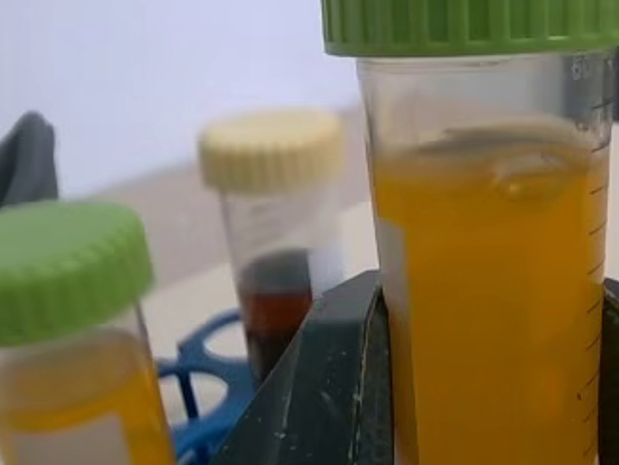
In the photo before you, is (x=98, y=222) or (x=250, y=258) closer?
(x=98, y=222)

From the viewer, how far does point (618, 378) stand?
0.253 ft

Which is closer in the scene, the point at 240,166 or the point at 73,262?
the point at 73,262

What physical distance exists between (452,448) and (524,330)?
17 mm

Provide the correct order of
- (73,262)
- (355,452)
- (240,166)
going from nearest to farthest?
(355,452) → (73,262) → (240,166)

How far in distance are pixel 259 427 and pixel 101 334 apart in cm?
7.3

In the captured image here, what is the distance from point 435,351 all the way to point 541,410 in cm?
1.3

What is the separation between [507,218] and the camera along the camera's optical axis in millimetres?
73

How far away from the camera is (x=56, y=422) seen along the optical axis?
0.445ft

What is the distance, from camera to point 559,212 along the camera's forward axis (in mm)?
73

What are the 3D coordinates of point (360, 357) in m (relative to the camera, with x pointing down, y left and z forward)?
(0.012, -0.005, 0.074)

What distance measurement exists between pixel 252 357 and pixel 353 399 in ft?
0.461

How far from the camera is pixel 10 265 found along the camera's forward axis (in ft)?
0.405

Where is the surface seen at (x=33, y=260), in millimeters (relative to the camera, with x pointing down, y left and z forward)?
(4, 43, 125)

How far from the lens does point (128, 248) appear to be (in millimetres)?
134

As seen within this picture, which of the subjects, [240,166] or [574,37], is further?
[240,166]

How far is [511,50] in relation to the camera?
0.065 meters

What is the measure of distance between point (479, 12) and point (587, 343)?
3.9 cm

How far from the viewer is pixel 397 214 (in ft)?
0.261

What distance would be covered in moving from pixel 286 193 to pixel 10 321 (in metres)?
0.075

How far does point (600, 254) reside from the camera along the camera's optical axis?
0.260ft

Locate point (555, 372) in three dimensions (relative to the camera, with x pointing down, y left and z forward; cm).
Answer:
(1.5, -2.6, 7.8)

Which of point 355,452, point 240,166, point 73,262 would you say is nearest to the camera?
point 355,452
